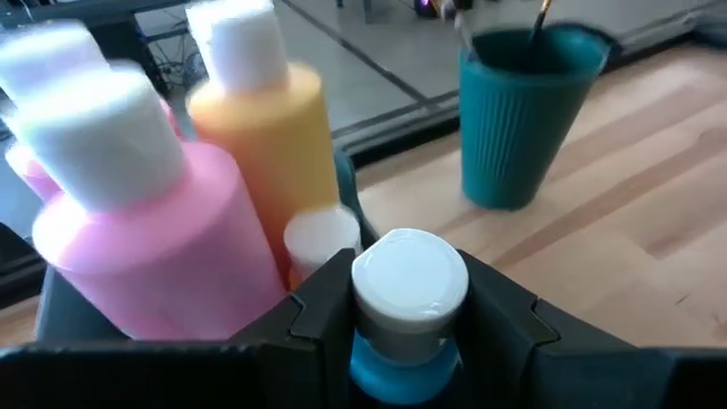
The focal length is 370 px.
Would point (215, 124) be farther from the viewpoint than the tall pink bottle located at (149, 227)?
Yes.
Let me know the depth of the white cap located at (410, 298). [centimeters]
Roughly 7.8 centimeters from the viewpoint.
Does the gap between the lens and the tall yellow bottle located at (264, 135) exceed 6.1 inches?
No.
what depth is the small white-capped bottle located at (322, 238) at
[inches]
It's 4.9 inches away.
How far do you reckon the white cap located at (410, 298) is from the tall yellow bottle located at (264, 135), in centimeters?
It comes to 7.1 centimeters.
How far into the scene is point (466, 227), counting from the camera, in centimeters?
Depth: 26.0 centimeters.
